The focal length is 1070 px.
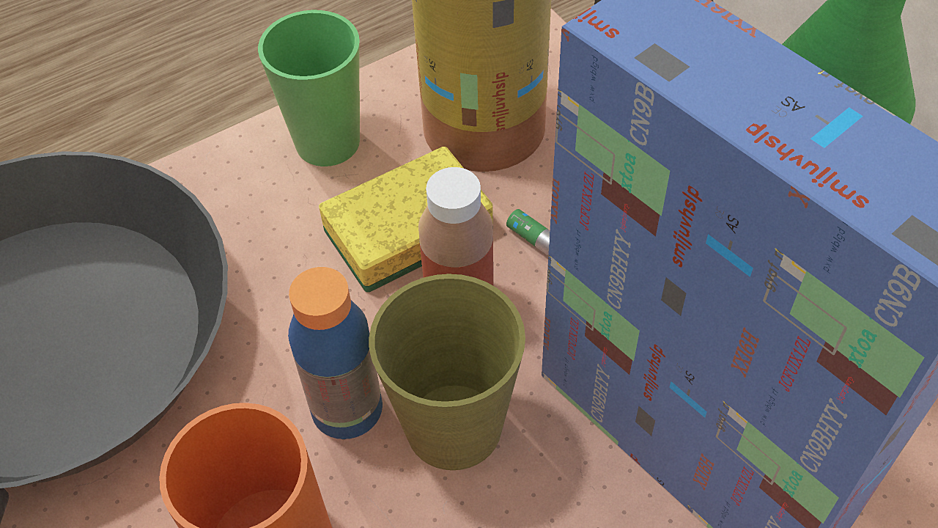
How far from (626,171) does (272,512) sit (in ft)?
0.949

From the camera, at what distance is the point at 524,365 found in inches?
25.68

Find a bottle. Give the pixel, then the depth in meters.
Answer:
(333, 354), 0.555 meters

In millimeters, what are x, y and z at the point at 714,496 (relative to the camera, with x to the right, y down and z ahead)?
(128, 121, 559)

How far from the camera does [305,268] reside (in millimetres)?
700

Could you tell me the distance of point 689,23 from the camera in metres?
0.424

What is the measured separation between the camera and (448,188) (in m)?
0.591

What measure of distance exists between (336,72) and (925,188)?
15.74 inches

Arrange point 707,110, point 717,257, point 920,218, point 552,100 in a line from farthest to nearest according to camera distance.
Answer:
1. point 552,100
2. point 717,257
3. point 707,110
4. point 920,218

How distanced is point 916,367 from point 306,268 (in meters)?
0.418

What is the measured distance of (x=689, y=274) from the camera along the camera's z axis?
18.00 inches

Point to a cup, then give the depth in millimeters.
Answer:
[448,362], 625 millimeters

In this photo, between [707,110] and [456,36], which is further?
[456,36]

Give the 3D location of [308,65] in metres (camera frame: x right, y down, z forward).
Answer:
(-0.110, -0.136, 0.738)

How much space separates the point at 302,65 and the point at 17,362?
26.7cm

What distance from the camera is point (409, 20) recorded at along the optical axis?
217.3 centimetres

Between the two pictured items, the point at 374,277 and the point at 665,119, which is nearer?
the point at 665,119

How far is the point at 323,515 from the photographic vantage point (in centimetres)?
55.5

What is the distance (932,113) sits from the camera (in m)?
0.802
